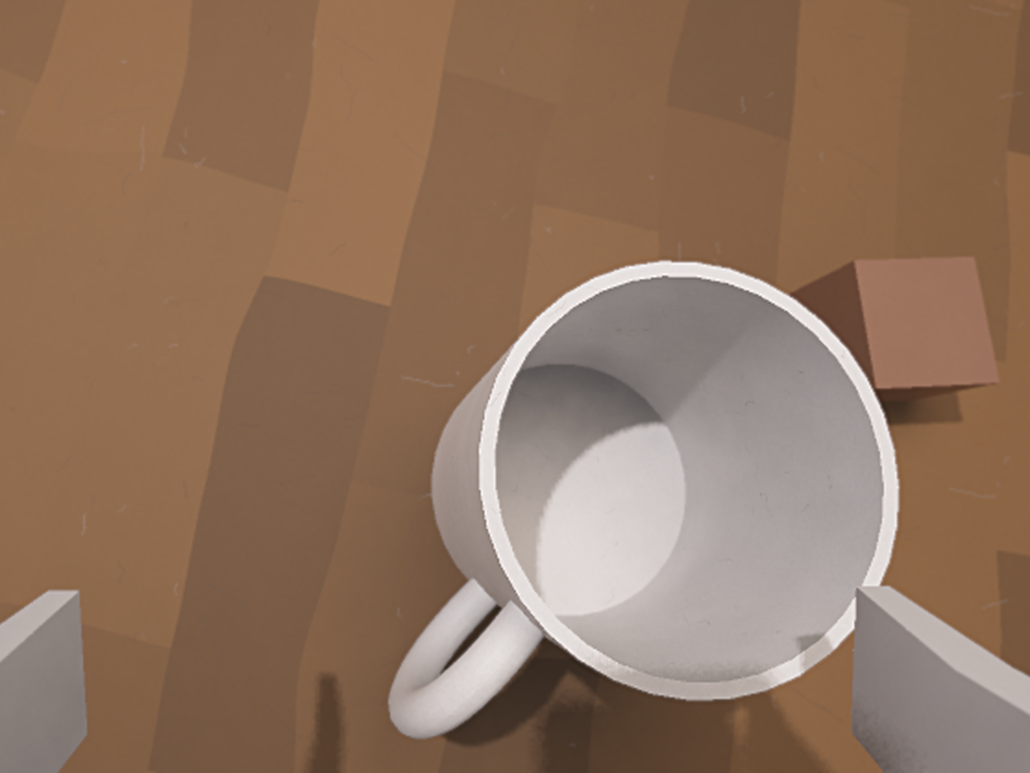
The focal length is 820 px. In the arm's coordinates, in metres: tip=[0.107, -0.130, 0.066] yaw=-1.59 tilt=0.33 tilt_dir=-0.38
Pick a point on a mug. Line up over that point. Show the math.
Mug: at (657, 496)
Going straight down, the gripper lands at: (406, 579)
Error right in the image ≈ 0.080 m
Error up in the image ≈ 0.025 m
Image right, in the arm's axes = (cos(yaw), sin(yaw)) = (cos(-1.59), sin(-1.59)) = (-0.019, -1.000)
Image up, in the arm's axes = (-sin(yaw), cos(yaw)) = (1.000, -0.019)
Move = error right × image right + error up × image up = 0.080 × (-0.019, -1.000) + 0.025 × (1.000, -0.019) = (0.023, -0.080) m
Target = tip + move = (0.107, -0.130) + (0.023, -0.080) = (0.130, -0.210) m
Length of the move = √(0.023² + (-0.080)²) = 0.083 m
Already lined up (within 0.02 m)? 0.083 ≥ 0.02, so no
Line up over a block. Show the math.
Block: at (908, 324)
Going straight down, the gripper lands at: (406, 579)
Error right in the image ≈ 0.147 m
Error up in the image ≈ 0.074 m
Image right, in the arm's axes = (cos(yaw), sin(yaw)) = (cos(-1.59), sin(-1.59)) = (-0.019, -1.000)
Image up, in the arm's axes = (-sin(yaw), cos(yaw)) = (1.000, -0.019)
Move = error right × image right + error up × image up = 0.147 × (-0.019, -1.000) + 0.074 × (1.000, -0.019) = (0.071, -0.148) m
Target = tip + move = (0.107, -0.130) + (0.071, -0.148) = (0.178, -0.278) m
Length of the move = √(0.071² + (-0.148)²) = 0.164 m
Already lined up (within 0.02 m)? 0.164 ≥ 0.02, so no
